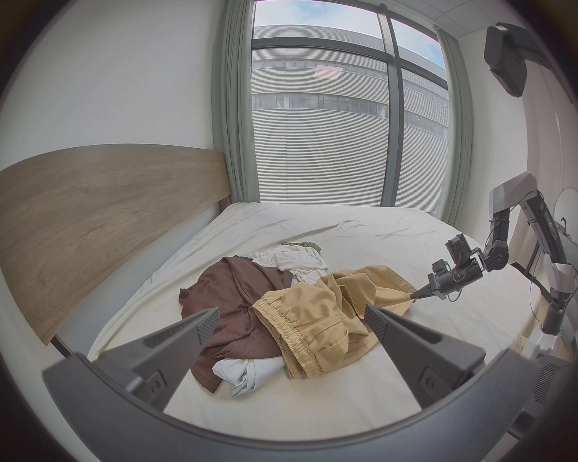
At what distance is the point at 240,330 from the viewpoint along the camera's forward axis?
0.922 feet

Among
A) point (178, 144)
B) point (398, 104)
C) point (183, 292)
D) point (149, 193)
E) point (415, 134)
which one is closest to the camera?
point (183, 292)

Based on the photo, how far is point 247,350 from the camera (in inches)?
9.29

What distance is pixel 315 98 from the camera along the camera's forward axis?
3.833 feet

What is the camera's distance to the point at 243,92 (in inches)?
38.25

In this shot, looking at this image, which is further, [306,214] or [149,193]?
[306,214]

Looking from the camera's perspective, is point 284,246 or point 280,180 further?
point 280,180

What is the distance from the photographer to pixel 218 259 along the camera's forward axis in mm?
565

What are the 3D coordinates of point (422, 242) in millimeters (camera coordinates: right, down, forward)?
(757, 63, 717)

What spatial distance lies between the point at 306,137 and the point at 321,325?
1.497m

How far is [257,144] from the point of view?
1.328 m

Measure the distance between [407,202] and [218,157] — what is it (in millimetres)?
1926

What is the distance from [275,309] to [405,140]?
72.43 inches

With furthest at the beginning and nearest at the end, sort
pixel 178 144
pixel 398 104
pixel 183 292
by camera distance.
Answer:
pixel 398 104 > pixel 178 144 > pixel 183 292

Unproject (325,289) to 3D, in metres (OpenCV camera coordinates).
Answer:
(0.073, 0.118, 0.303)

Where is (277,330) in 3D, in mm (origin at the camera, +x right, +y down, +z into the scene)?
(-21, 177, 249)

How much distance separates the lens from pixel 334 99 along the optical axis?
1165 mm

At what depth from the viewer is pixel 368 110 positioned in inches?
47.15

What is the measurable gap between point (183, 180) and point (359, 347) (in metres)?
0.978

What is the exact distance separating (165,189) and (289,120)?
3.956 ft

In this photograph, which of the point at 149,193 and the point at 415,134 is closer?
the point at 149,193

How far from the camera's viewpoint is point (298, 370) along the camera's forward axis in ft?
0.712

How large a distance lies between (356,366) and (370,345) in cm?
5.5
